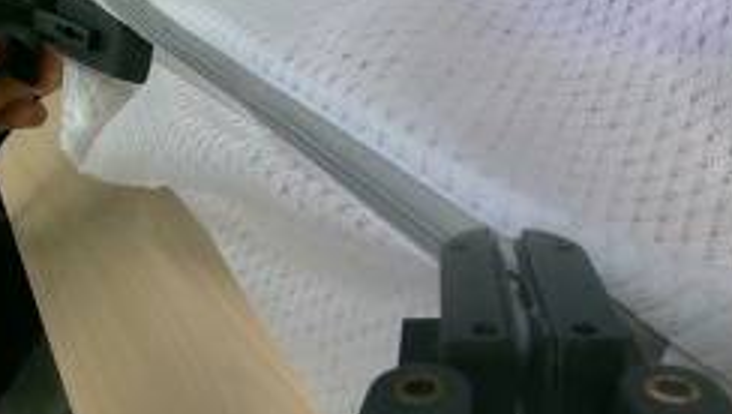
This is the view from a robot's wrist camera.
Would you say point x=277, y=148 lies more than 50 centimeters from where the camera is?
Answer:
no
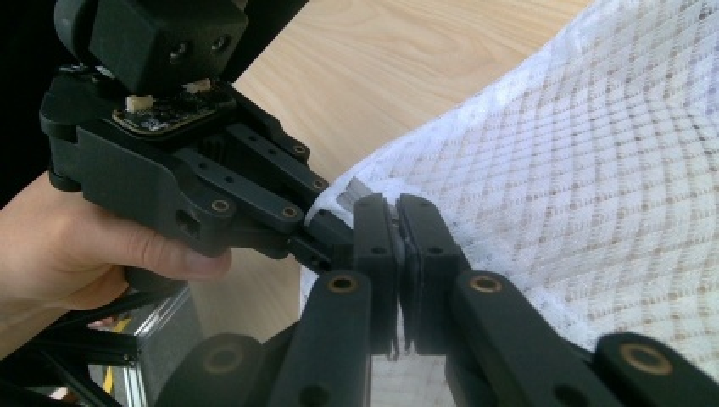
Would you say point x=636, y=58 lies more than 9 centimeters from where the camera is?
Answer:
yes
